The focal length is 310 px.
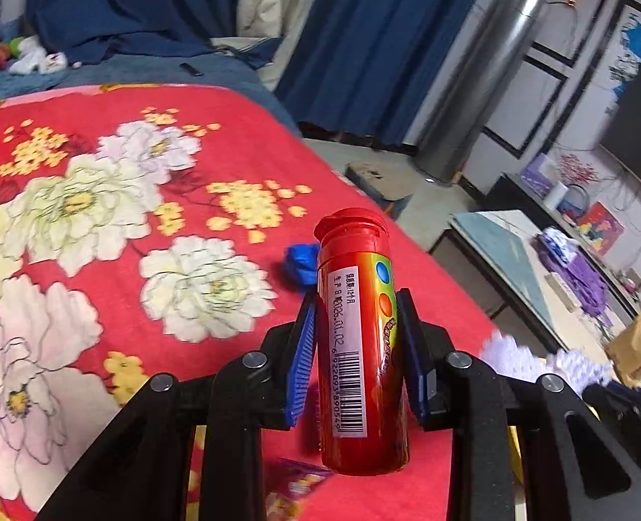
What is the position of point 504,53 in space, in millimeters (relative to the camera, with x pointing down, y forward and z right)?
(-1468, 1568, 1294)

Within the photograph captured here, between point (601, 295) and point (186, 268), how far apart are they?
4.454ft

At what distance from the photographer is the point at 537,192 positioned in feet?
5.791

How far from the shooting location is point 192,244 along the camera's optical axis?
26.9 centimetres

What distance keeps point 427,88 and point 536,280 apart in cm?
173.6

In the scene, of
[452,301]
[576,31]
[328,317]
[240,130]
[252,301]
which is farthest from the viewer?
[576,31]

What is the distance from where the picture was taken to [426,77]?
1.839 metres

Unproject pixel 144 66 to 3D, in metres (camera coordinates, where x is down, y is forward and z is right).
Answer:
(-0.667, 0.829, -0.665)

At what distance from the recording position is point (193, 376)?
187mm

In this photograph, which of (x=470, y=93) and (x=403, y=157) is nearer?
(x=470, y=93)

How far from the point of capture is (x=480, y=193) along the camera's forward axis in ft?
7.615

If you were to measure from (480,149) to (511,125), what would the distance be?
36.0 cm

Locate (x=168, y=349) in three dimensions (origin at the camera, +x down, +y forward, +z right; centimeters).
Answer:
(6.4, 19.3, -10.6)

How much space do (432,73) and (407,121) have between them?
42.9 centimetres

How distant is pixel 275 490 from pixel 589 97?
8.595 ft

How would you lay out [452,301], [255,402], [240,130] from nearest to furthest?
1. [255,402]
2. [452,301]
3. [240,130]

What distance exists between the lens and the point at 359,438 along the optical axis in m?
0.082

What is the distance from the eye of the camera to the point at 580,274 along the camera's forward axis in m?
0.881

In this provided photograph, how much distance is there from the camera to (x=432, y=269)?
375 millimetres

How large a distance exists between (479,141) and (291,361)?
8.927 feet

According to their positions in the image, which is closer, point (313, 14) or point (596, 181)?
point (313, 14)

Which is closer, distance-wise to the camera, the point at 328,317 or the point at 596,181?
the point at 328,317

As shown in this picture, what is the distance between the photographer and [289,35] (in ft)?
4.175
